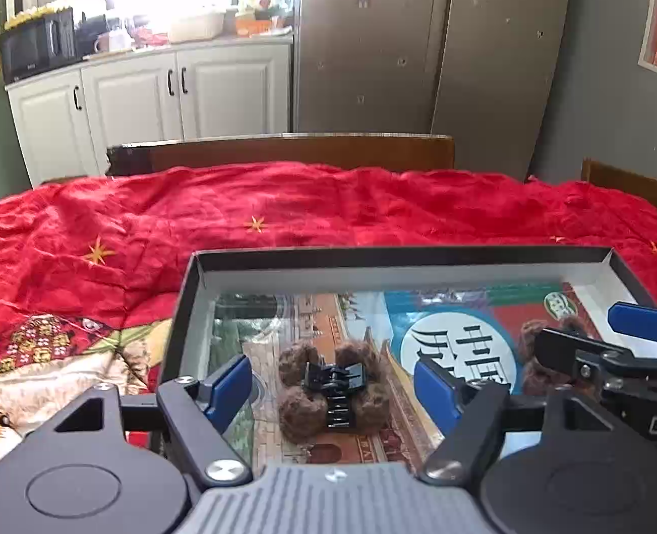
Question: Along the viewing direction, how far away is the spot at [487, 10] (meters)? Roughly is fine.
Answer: 0.91 m.

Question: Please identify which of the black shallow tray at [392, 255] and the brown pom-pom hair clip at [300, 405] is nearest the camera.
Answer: The brown pom-pom hair clip is the nearer one.

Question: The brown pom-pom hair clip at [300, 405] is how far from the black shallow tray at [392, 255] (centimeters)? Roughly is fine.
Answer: Close to 12 cm.

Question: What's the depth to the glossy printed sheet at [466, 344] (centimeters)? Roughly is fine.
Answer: Looks like 21 cm.

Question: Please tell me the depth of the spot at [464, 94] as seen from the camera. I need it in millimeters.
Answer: Estimated at 1102 mm.

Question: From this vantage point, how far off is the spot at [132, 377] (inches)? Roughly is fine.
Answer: The camera is 7 in from the spot at [132, 377].

